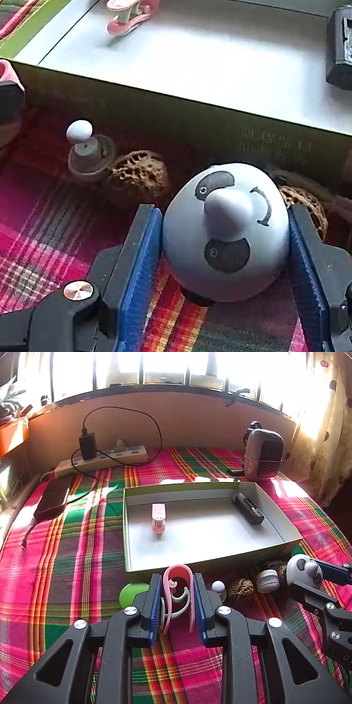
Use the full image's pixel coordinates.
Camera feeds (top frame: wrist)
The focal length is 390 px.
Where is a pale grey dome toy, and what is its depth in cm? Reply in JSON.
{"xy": [227, 251], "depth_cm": 10.3}
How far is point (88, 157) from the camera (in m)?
0.175
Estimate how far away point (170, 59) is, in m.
0.247
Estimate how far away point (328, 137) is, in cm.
16.5
